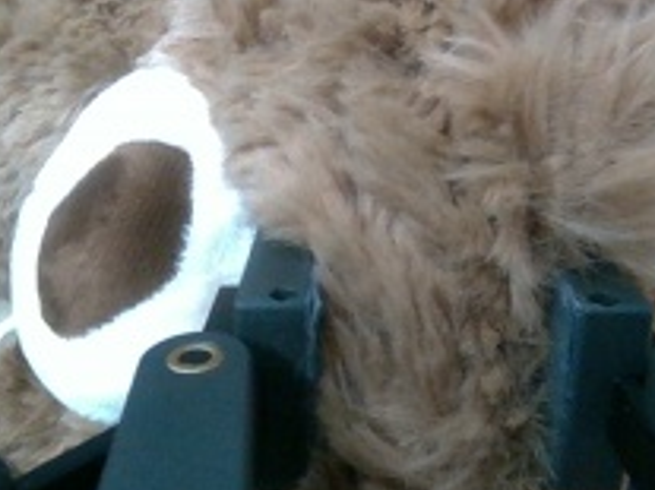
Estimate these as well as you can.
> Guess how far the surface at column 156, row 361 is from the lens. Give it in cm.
7.3 cm
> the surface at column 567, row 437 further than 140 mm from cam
nope
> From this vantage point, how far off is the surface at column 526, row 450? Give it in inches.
3.5 in
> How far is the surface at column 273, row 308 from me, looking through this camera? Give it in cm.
8.0 cm
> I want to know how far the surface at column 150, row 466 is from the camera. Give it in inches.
2.3 in
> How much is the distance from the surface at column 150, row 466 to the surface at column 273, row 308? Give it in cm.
2.6 cm
